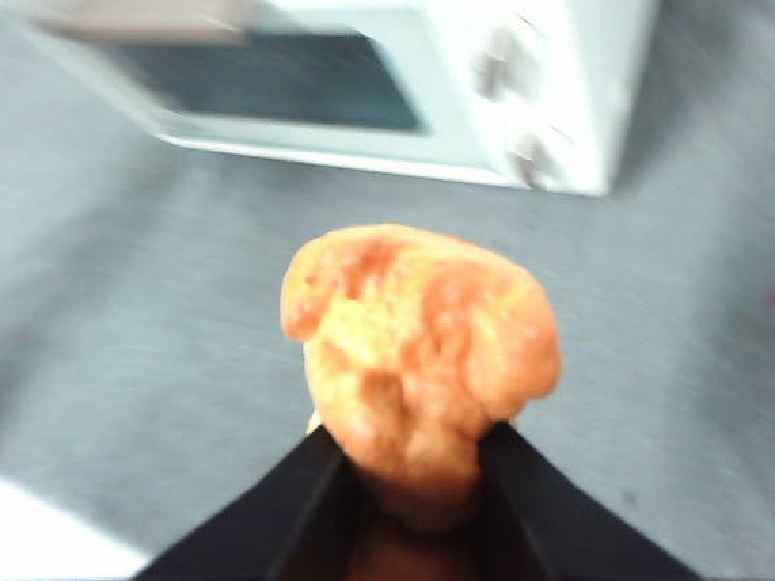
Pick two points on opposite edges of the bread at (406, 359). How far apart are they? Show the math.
True span ≈ 4.0 cm
Edge pixels: (285, 280), (500, 420)
Span in pixels = √((500 − 285)² + (420 − 280)²) = 257 px
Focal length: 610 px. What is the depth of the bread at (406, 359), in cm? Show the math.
Depth = focal length × true span ÷ span in pixels = 610 × 4.0 ÷ 257 = 9.5 cm
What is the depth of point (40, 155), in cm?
62.2
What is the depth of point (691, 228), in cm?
36.0
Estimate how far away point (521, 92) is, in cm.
29.1
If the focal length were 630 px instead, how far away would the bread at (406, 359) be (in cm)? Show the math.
Depth = focal length × true span ÷ span in pixels = 630 × 4.0 ÷ 257 = 9.8 cm
